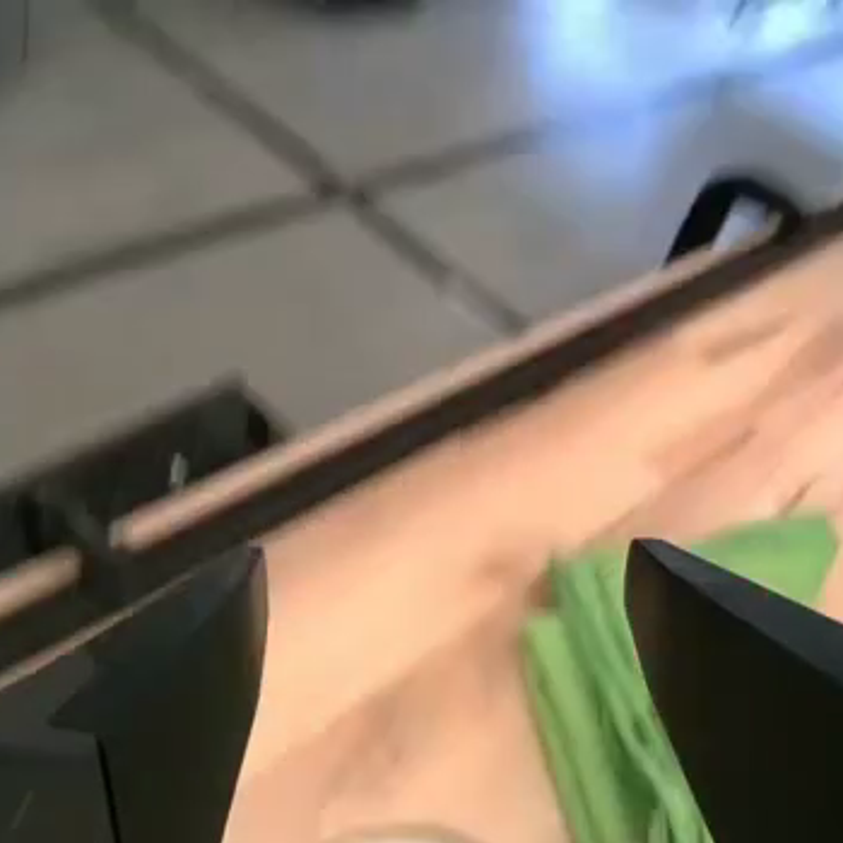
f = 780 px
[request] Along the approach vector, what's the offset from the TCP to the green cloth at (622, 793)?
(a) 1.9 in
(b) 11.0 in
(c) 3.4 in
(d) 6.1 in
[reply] d
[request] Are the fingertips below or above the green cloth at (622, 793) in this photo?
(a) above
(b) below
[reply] a
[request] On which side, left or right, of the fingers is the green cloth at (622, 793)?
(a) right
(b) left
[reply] a
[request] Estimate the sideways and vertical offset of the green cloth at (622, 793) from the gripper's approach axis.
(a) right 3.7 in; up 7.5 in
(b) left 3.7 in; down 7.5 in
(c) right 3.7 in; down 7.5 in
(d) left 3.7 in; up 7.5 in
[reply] c
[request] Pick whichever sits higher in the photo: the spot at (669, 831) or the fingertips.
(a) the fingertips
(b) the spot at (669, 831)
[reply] a
